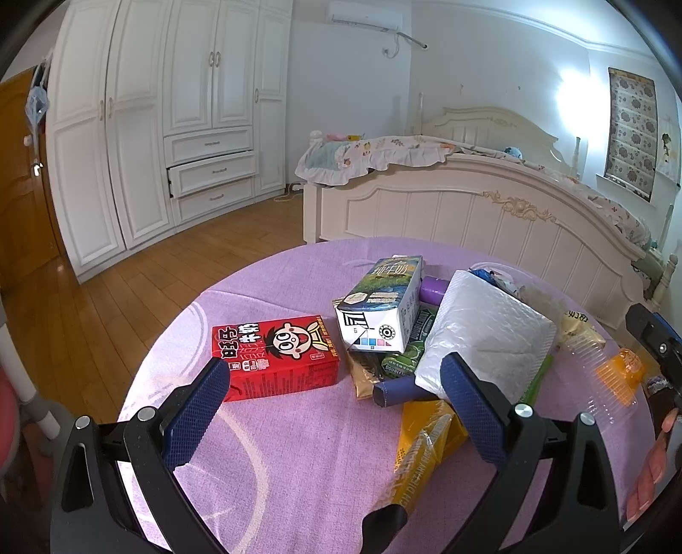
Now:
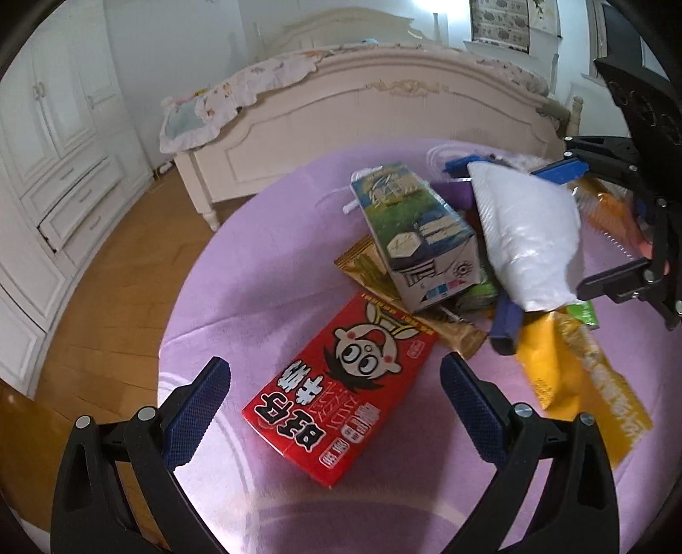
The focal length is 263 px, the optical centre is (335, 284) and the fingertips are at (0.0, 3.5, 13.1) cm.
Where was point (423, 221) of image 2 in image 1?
[379, 290]
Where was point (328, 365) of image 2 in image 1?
[267, 334]
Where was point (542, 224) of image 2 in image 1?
[478, 332]
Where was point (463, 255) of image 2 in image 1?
[386, 320]
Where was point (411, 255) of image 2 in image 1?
[352, 303]
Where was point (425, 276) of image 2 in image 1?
[358, 324]
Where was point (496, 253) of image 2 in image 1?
[429, 338]
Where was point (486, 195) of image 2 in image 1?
[451, 296]
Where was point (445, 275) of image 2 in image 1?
[374, 331]
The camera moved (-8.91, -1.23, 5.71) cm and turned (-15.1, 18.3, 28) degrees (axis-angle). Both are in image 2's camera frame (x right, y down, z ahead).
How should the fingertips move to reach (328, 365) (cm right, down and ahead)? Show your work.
In image 1: (267, 334)
Lens distortion: small
Without the rotation = (267, 334) rotated by (15.1, -18.3, -28) degrees = (192, 318)
Shift in x = 192 - 328 = -136 px
Pixels from centre = 192 - 335 = -143 px
Depth = (focal length × move right - pixels from centre × move ahead) / shift = (263 × (-8.91) - (-143) × 5.71) / (-136) = (-2343.33 - (-816.53)) / (-136) = -1526.8 / (-136) = 11.2 cm
Right of the camera ≈ -0.3 cm
Down from the camera ≈ 3.6 cm
From the fingertips = (right, down, depth) - fingertips = (-0.3, 3.6, 11.2) - (0.0, 3.5, 13.1) = (-0.3, 0.1, -1.9) cm
Between the fingers? yes
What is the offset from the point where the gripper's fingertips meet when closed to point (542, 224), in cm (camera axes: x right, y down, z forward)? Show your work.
In image 1: (478, 332)
Lens distortion: too large to triangulate
Depth ≈ 11.4 cm
Right of the camera ≈ 12.0 cm
Down from the camera ≈ -3.5 cm
From the fingertips = (right, down, depth) - fingertips = (12.0, -3.5, 11.4) - (0.0, 3.5, 13.1) = (12.0, -7.0, -1.7) cm
Between the fingers? no
